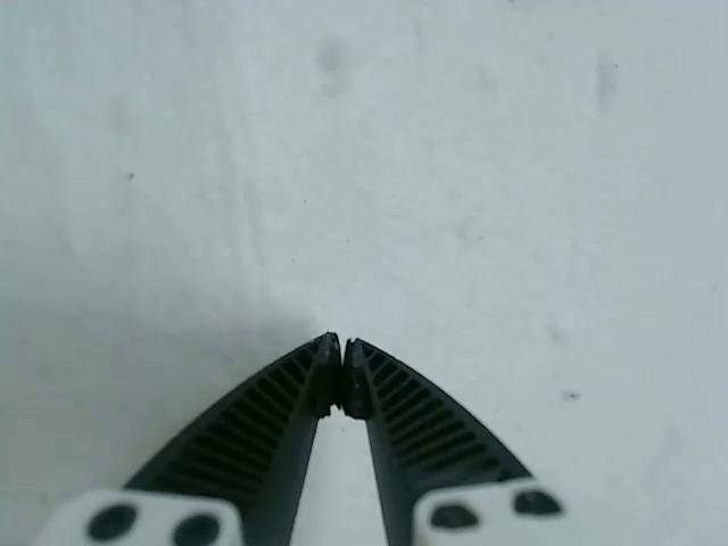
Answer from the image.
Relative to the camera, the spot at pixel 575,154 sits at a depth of 200 millimeters.
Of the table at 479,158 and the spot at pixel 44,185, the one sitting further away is the table at 479,158.
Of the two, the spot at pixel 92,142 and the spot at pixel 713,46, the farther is the spot at pixel 713,46.
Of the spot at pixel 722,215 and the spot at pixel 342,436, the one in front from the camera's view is the spot at pixel 342,436.
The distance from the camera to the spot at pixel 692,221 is 224 millimeters.
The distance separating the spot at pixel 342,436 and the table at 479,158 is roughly 108 millimeters.
